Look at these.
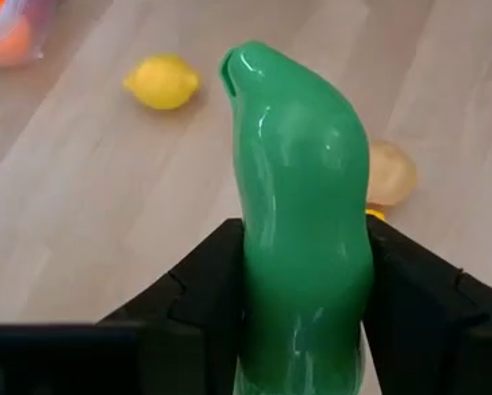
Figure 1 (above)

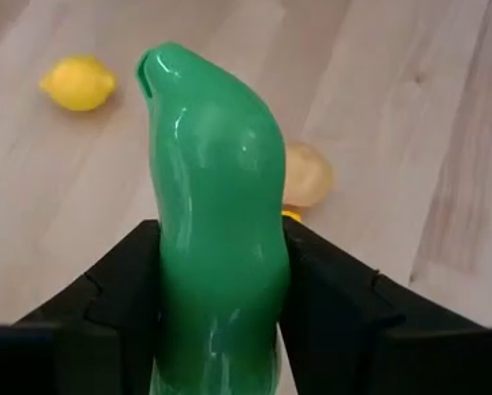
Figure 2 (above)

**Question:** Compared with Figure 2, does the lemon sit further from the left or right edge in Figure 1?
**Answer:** left

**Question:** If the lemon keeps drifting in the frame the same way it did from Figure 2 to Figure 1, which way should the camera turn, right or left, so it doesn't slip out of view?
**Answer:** right

